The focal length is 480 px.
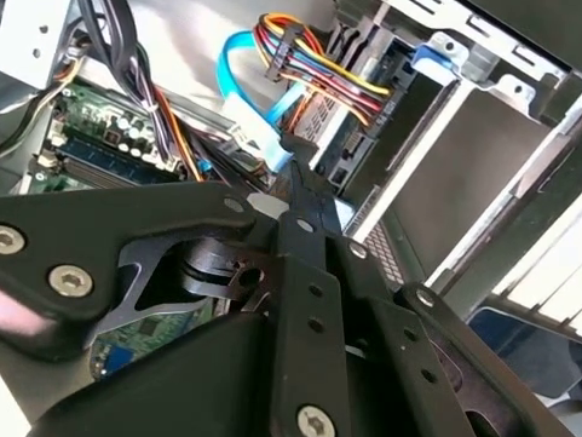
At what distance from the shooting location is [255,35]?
207 millimetres

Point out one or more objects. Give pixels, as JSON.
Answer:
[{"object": "flat blue cable", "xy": [225, 67]}]

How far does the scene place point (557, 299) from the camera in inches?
18.39

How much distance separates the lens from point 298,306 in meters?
0.086

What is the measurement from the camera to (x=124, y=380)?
0.064m

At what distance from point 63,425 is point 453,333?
0.085 m

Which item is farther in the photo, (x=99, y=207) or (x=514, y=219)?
(x=514, y=219)

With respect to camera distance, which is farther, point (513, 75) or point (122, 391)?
point (513, 75)

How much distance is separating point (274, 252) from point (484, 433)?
0.059 m

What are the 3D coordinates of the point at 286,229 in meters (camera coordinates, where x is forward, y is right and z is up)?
(0.121, -0.001, -0.003)

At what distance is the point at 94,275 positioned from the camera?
0.073 metres

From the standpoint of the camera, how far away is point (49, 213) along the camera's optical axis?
79 mm

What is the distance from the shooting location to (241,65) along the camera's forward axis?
1.131 feet

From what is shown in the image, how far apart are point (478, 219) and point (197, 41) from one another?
227 mm

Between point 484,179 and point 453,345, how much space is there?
177 mm

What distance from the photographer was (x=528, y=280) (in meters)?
0.453

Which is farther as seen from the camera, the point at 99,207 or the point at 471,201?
the point at 471,201

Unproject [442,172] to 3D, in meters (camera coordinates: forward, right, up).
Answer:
(0.312, 0.097, 0.029)
